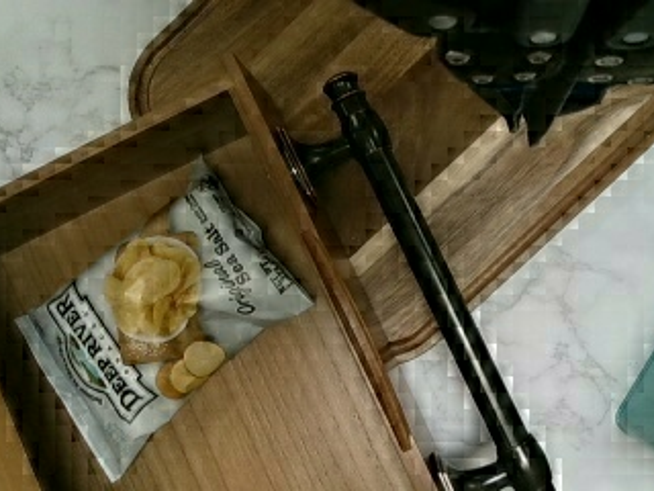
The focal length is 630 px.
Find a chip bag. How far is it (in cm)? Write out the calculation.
Pixel: (166, 307)
Endpoints: (63, 402), (261, 231)
Size in the image = √((261 − 63)² + (402 − 231)²) = 262 px
Actual size ≈ 17.4 cm
Distance from the camera = focal length × actual size ÷ size in the image = 630 × 17.4 ÷ 262 = 41.8 cm
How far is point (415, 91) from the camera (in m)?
0.47
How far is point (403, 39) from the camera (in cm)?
46.8
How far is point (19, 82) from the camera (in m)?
0.48
